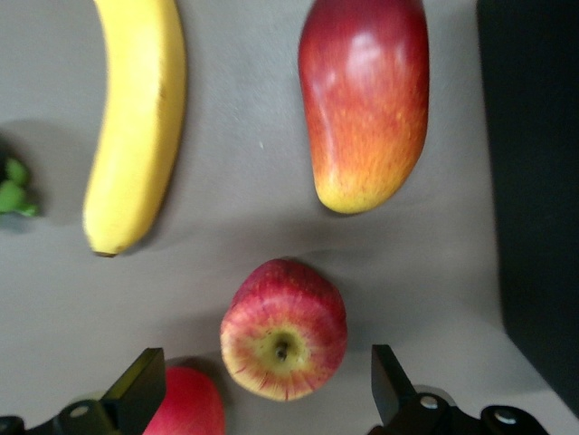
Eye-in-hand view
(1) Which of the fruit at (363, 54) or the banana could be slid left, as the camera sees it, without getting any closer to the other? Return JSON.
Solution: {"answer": "the banana"}
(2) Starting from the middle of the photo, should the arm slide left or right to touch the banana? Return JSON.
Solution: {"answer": "left"}
